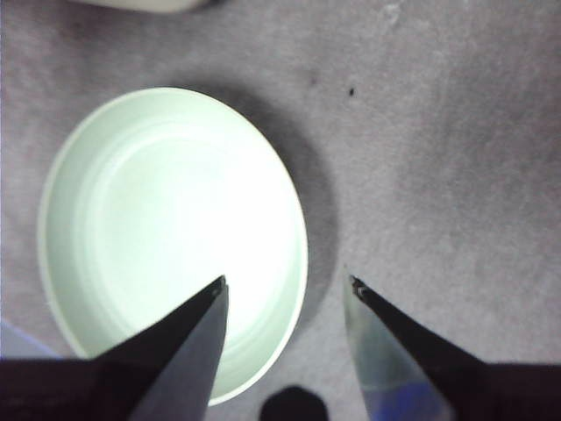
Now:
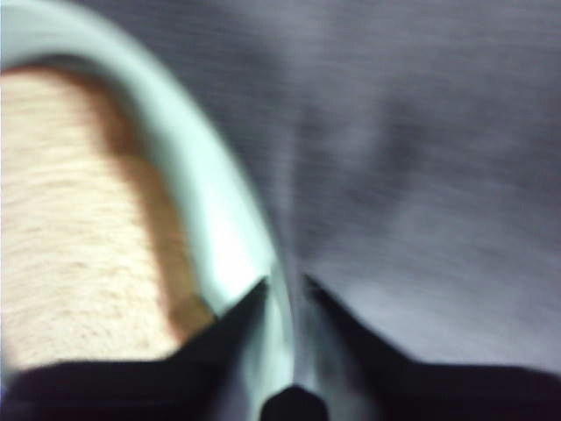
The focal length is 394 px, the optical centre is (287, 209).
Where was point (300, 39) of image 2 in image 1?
[344, 126]
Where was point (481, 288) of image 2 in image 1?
[448, 255]
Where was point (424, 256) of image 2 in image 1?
[415, 239]
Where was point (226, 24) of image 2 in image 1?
[305, 120]
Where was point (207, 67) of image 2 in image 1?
[292, 141]
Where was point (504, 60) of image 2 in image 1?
[444, 134]
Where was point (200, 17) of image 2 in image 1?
[291, 116]
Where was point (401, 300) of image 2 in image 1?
[404, 269]
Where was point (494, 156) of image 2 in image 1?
[445, 180]
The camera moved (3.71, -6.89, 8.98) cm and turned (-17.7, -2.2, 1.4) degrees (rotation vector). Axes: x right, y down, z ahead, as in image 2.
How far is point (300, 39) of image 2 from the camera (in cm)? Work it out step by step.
Match in image 1: (344, 126)
Lens distortion: small
Corrected for the turn = (344, 126) rotated by (17.7, 2.2, -1.4) degrees = (364, -18)
Disparity in x = 364 − 300 = 64 px
Pixels from centre = 364 − 287 = 77 px
Depth = (focal length × move right − pixels from centre × move ahead) / disparity = (394 × 3.71 − 77 × 8.98) / 64 = (1461.74 − 691.46) / 64 = 770.28 / 64 = 12.0 cm
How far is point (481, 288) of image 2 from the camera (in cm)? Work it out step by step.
Match in image 1: (448, 255)
Lens distortion: small
Corrected for the turn = (448, 255) rotated by (17.7, 2.2, -1.4) degrees = (468, 128)
Disparity in y = 128 − 288 = -160 px
Pixels from centre = 128 − 209 = -81 px
Depth = (focal length × move down − pixels from centre × move ahead) / disparity = (394 × (-6.89) − (-81) × 8.98) / (-160) = (-2714.66 − (-727.38)) / (-160) = -1987.28 / (-160) = 12.4 cm
